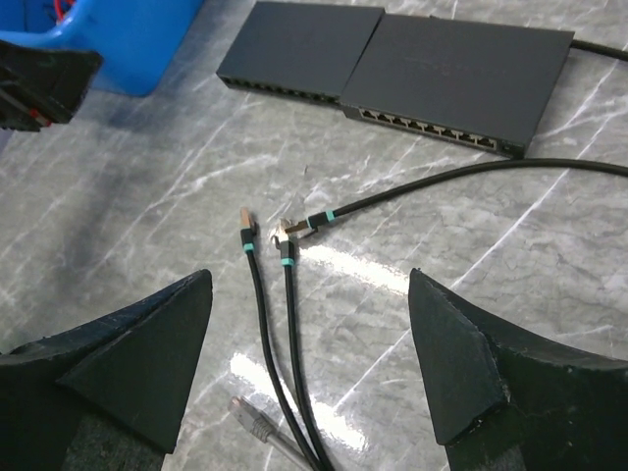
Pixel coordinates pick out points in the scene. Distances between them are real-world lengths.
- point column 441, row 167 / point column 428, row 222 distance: 4.8cm
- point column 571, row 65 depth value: 30.2cm
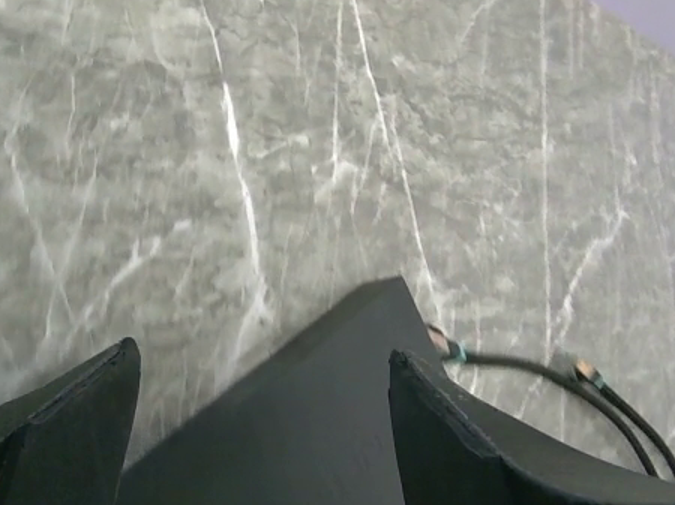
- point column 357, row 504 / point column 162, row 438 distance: 8.1cm
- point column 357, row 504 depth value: 22.6cm
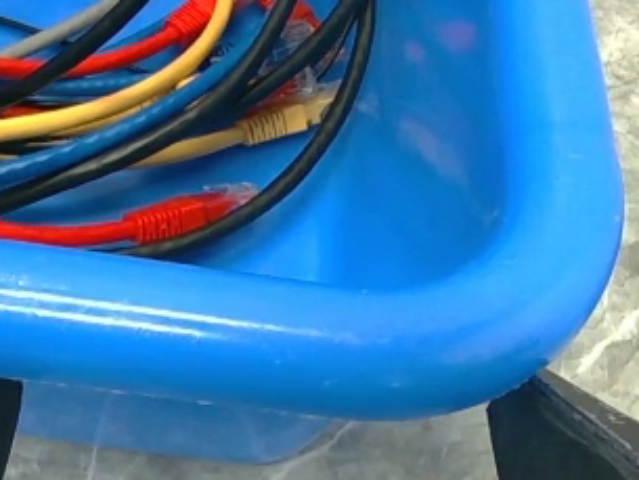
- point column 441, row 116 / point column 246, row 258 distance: 8.9cm
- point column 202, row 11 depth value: 28.6cm
